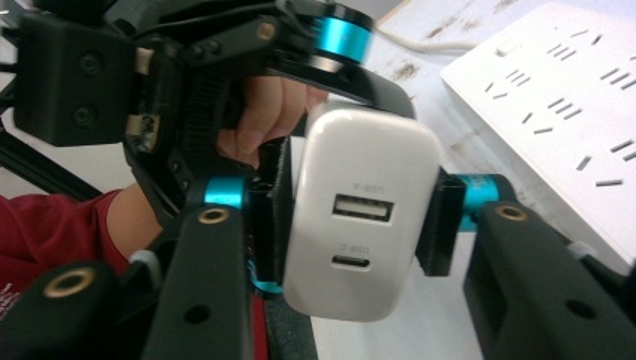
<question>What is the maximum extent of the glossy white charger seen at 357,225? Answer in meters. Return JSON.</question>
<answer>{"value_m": 0.057}</answer>
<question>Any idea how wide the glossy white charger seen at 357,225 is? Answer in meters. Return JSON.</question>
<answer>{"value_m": 0.033}</answer>
